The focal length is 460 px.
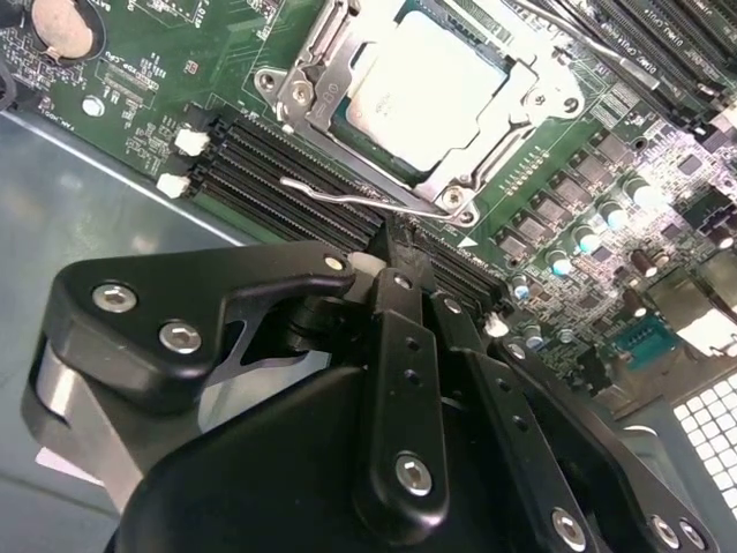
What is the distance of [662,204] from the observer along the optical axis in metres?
0.183

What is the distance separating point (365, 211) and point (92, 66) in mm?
114

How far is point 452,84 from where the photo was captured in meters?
0.154

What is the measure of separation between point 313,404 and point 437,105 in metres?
0.120

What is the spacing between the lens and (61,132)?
17.8 centimetres

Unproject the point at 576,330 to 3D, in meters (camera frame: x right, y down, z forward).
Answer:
(0.101, 0.026, 0.223)

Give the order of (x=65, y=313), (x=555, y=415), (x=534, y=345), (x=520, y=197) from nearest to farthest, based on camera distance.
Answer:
(x=65, y=313), (x=555, y=415), (x=520, y=197), (x=534, y=345)

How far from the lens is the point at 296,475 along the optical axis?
0.062 meters

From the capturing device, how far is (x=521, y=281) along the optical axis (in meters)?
0.204

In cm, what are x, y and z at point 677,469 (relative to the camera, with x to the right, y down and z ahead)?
(12.4, 7.7, 18.2)

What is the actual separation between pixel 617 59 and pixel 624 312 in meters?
0.116

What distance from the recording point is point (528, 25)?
0.148 metres

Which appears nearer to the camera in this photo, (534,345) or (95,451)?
(95,451)

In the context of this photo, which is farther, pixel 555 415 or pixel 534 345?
pixel 534 345

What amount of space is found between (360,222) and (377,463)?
0.140 m

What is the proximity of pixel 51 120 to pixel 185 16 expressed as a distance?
73 mm

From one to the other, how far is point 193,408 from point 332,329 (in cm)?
4.5

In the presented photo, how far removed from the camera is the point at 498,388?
91 millimetres

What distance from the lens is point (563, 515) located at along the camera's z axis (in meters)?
0.066

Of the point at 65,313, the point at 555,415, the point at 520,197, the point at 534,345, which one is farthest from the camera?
the point at 534,345

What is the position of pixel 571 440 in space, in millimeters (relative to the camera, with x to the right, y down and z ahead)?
(43, 35, 96)

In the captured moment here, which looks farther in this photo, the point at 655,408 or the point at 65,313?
the point at 655,408

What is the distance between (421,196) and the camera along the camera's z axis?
181 millimetres
